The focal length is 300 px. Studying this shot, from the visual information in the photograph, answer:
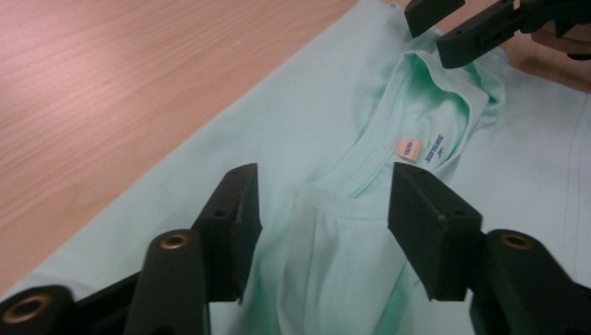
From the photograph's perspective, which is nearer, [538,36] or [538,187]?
[538,187]

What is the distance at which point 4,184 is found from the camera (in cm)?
14.2

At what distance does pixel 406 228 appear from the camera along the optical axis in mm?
88

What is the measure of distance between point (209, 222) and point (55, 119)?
0.508 ft

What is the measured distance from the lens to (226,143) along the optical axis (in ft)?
0.558

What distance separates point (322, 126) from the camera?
0.619 feet

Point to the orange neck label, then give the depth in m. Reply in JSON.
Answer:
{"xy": [407, 148], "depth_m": 0.176}

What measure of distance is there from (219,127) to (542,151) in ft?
0.685

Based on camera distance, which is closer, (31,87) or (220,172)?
(220,172)

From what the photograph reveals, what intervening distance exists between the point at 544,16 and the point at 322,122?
0.431 feet

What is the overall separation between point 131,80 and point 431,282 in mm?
201

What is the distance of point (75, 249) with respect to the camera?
11.0 centimetres

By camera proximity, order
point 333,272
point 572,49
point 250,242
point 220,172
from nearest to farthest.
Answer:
point 250,242 < point 333,272 < point 220,172 < point 572,49

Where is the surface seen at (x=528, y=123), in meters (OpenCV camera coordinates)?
(0.165, -0.031, 0.213)

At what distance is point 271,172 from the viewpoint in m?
0.163

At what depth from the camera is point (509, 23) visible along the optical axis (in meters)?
0.168

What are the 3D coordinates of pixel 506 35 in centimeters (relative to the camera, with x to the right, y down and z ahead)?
(12.1, -7.6, 17.3)

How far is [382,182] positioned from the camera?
16.3cm
